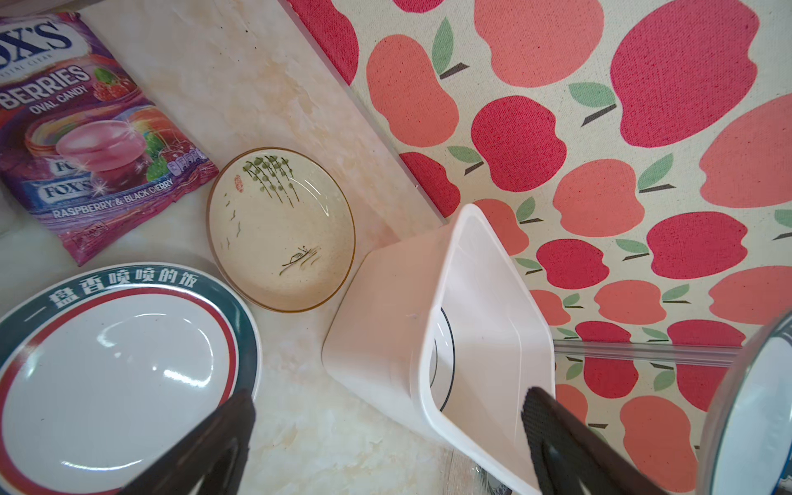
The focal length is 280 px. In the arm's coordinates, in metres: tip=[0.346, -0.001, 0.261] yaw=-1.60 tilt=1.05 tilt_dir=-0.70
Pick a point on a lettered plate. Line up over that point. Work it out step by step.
Lettered plate: pixel (130, 347)
Going straight down, the gripper lands at: (196, 355)
Error right in the image ≈ -0.046 m
Error up in the image ≈ 0.009 m
Image right, in the arm's axes = (cos(yaw), sin(yaw)) = (cos(-1.60), sin(-1.60)) = (-0.029, -1.000)
Image up, in the arm's axes = (-sin(yaw), cos(yaw)) = (1.000, -0.029)
Move = error right × image right + error up × image up = -0.046 × (-0.029, -1.000) + 0.009 × (1.000, -0.029) = (0.010, 0.046) m
New position = tip + move = (0.346, -0.001) + (0.010, 0.046) = (0.356, 0.045) m
Length of the move = √(0.010² + 0.046²) = 0.047 m
Lined up before moving (within 0.02 m)? 0.047 ≥ 0.02, so no
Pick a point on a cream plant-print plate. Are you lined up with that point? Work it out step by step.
Cream plant-print plate: pixel (279, 213)
Going straight down, the gripper lands at: (196, 355)
Error right in the image ≈ 0.061 m
Error up in the image ≈ 0.146 m
Image right, in the arm's axes = (cos(yaw), sin(yaw)) = (cos(-1.60), sin(-1.60)) = (-0.029, -1.000)
Image up, in the arm's axes = (-sin(yaw), cos(yaw)) = (1.000, -0.029)
Move = error right × image right + error up × image up = 0.061 × (-0.029, -1.000) + 0.146 × (1.000, -0.029) = (0.144, -0.065) m
New position = tip + move = (0.346, -0.001) + (0.144, -0.065) = (0.490, -0.066) m
Length of the move = √(0.144² + (-0.065)²) = 0.158 m
Lined up (within 0.02 m)? 0.158 ≥ 0.02, so no
